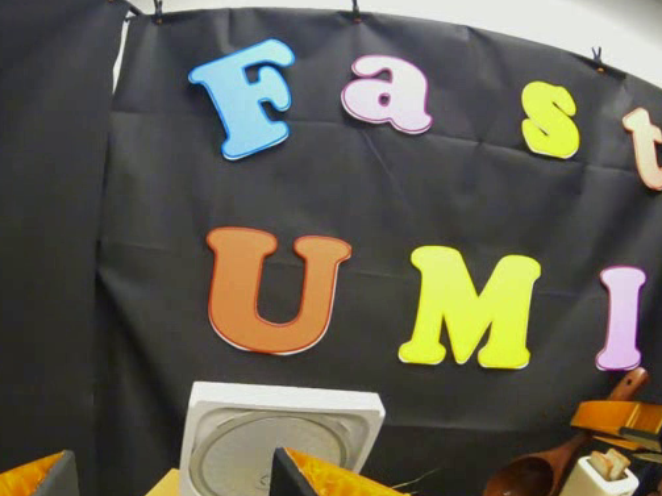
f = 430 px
Pixel (187,30) is at a depth of 99.6 cm.
Pixel (1,45) is at a depth of 55.1 cm.
Pixel (459,322) is at a depth of 91.0 cm.
